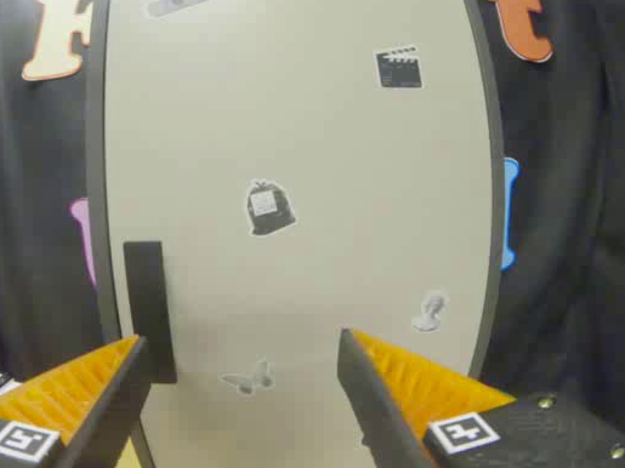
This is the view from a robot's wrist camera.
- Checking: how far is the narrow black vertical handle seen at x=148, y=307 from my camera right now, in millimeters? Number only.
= 312
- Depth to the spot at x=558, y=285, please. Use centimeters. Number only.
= 98.3
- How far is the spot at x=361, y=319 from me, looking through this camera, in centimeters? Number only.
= 35.6
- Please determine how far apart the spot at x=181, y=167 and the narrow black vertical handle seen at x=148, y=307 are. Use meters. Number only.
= 0.139
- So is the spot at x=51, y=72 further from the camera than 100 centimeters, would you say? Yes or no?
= no
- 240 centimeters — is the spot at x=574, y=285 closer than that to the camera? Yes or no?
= yes
